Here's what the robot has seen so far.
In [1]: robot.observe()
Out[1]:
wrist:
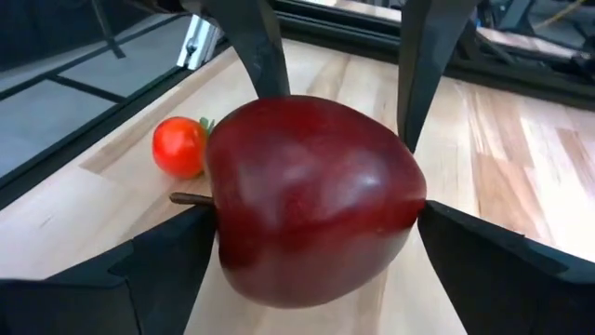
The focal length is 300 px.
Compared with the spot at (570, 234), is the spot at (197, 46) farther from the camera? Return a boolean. true
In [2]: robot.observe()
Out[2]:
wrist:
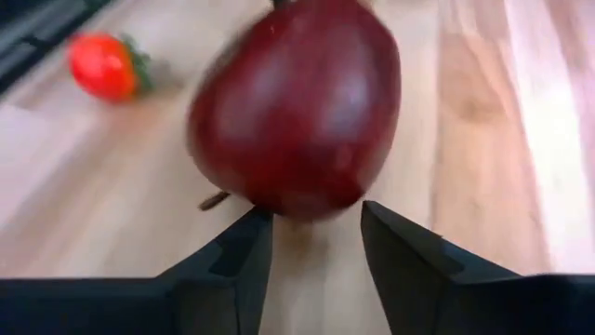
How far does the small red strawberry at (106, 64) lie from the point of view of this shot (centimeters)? 14.4
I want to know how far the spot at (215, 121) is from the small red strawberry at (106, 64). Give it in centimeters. 9.8
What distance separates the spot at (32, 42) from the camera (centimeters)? 19.9
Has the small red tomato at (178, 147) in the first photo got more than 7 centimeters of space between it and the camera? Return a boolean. true
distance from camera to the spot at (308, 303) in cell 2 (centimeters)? 10.5
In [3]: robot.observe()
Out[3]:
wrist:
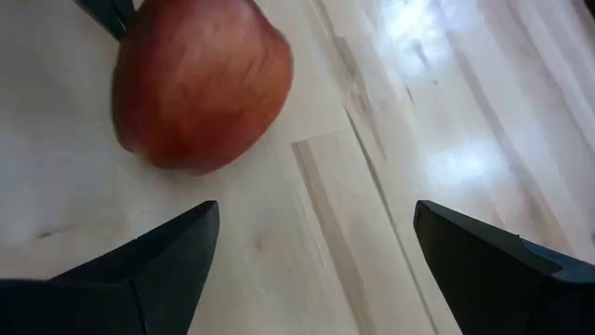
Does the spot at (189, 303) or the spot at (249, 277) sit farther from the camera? spot at (249, 277)
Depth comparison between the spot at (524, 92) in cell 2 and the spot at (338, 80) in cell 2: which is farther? spot at (524, 92) in cell 2
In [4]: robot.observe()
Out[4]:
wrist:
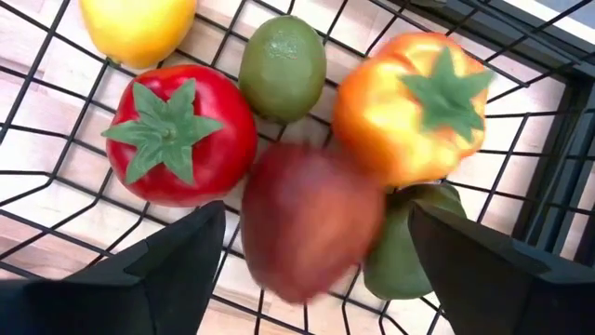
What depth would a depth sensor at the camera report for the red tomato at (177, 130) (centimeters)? 12.4
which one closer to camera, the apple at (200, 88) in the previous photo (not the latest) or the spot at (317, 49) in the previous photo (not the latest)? apple at (200, 88) in the previous photo (not the latest)
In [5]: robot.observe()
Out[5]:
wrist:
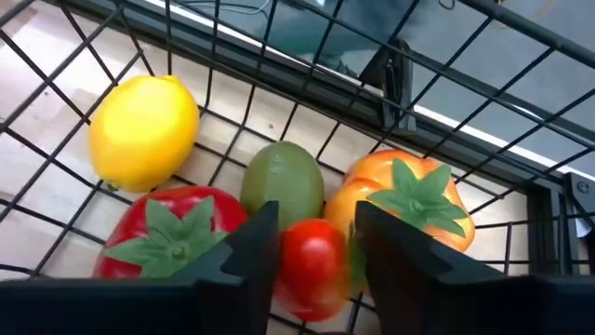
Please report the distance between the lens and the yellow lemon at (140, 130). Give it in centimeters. 14.8
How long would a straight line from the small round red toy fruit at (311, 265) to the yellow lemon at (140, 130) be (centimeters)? 10.7
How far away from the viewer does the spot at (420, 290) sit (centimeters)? 6.3
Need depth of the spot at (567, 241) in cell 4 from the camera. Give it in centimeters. 21.4
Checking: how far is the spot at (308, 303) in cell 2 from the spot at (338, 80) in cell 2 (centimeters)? 7.5
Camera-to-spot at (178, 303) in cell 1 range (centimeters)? 8.0
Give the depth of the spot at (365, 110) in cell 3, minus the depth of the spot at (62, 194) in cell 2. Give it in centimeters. 6.4
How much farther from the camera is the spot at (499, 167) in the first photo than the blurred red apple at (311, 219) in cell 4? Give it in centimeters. 7.6
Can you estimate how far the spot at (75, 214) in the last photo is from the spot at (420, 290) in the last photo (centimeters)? 18.3
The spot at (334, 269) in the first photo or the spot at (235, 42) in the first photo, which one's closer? spot at (334, 269) in the first photo
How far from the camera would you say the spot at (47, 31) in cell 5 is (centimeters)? 20.8
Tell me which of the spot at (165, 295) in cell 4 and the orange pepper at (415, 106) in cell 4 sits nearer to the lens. spot at (165, 295) in cell 4
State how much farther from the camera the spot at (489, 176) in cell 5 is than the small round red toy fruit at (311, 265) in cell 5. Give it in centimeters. 13.3
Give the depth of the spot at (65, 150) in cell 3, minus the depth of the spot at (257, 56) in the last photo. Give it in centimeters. -8.3
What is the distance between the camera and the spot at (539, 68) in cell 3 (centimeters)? 27.7
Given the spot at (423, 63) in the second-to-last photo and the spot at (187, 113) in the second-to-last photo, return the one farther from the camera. spot at (423, 63) in the second-to-last photo
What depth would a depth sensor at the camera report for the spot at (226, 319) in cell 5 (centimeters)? 4.7
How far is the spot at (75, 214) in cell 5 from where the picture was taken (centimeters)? 16.8
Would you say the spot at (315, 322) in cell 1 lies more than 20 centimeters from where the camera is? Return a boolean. false
